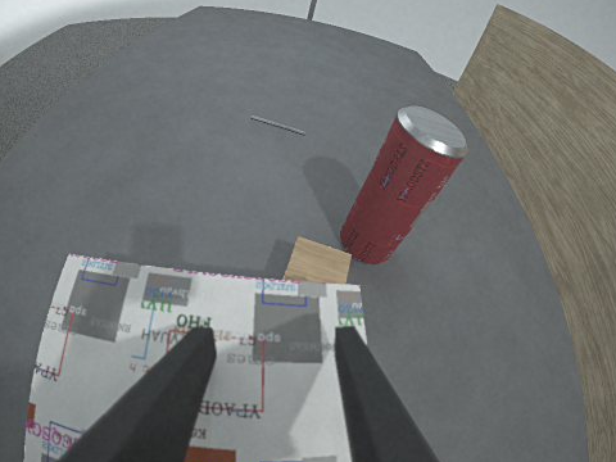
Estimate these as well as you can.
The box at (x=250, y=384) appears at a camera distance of 0.10 m.
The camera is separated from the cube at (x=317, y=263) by 0.20 m.
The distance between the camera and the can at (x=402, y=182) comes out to 0.18 m.
